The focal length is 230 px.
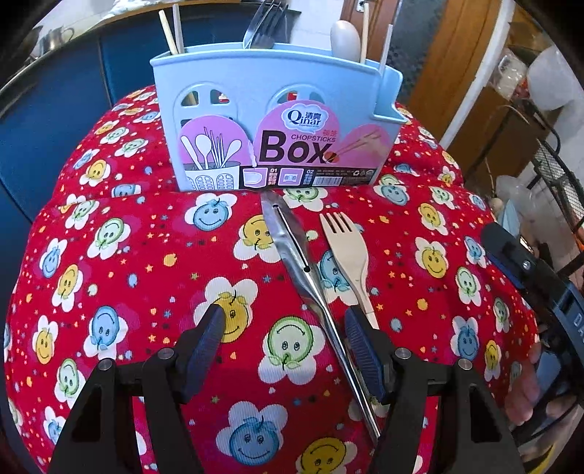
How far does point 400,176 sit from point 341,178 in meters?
0.10

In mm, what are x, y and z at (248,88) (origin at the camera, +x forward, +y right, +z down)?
(107, -23, -95)

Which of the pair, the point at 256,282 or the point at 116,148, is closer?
the point at 256,282

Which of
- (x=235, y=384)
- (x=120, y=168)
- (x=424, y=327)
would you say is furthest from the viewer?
(x=120, y=168)

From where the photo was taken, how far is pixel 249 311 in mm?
125

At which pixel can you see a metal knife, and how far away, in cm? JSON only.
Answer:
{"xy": [292, 248], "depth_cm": 14.4}

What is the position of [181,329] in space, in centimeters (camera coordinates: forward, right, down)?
(11.5, -6.1, 4.6)

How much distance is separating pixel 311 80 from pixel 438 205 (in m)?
0.18

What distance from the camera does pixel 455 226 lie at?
18.5cm

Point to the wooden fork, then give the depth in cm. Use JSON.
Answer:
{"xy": [346, 248], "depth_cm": 14.7}

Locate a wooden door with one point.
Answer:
[420, 47]

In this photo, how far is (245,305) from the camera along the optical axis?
0.415 ft

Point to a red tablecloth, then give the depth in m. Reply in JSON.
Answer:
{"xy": [109, 277], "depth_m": 0.119}

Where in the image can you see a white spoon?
(344, 36)

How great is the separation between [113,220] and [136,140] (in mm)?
124

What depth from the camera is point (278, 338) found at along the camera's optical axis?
0.12 metres

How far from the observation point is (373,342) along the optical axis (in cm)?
8.3

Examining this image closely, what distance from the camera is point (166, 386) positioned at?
5.6 centimetres

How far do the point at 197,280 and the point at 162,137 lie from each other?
0.18 meters

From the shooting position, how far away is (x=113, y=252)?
12.9cm

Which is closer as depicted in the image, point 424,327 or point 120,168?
point 424,327

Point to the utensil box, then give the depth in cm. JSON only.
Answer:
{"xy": [274, 120], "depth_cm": 12.8}

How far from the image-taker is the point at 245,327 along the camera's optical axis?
120 mm
